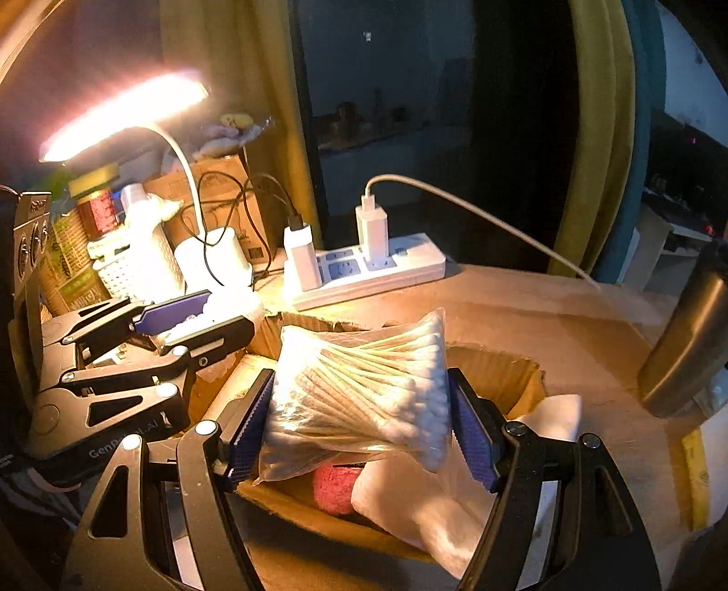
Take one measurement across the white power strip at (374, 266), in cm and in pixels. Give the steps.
True size ≈ 19.3 cm
Edges: (283, 287), (441, 252)
Apparent size = √((441 - 283)² + (287 - 252)²) = 162 px
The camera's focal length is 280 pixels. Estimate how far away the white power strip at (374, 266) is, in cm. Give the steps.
Distance = focal length × true size / apparent size = 280 × 19.3 / 162 = 33.4 cm
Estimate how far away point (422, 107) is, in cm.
55.1
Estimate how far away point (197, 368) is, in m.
0.115
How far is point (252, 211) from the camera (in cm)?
34.5
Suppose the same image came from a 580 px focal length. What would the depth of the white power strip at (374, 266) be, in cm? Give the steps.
Distance = focal length × true size / apparent size = 580 × 19.3 / 162 = 69.1 cm
